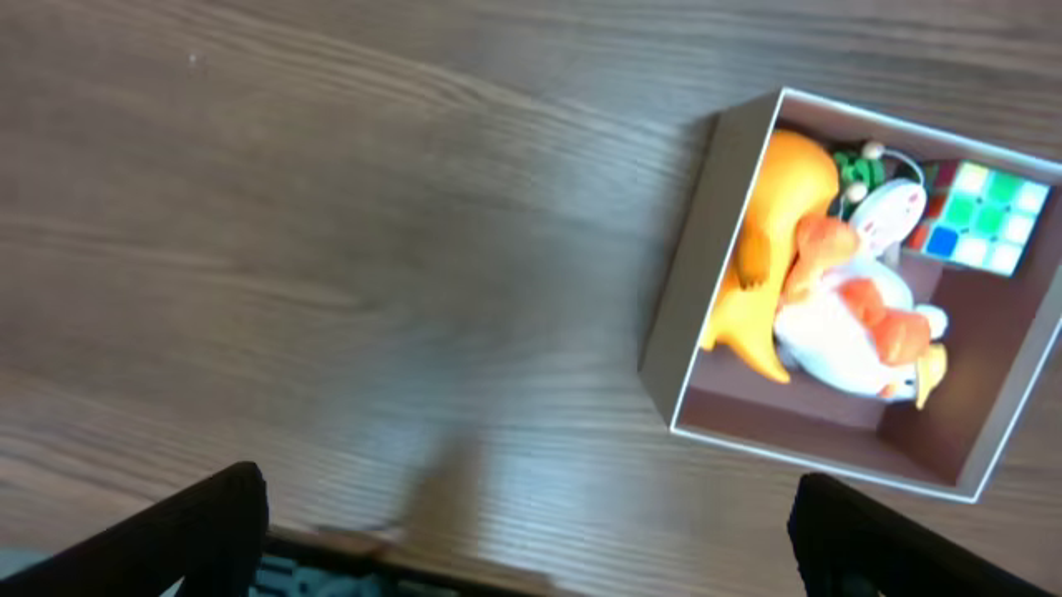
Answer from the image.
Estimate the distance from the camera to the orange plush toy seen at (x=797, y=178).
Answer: 12.0 in.
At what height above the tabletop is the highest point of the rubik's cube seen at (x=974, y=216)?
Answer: 2.4 in.
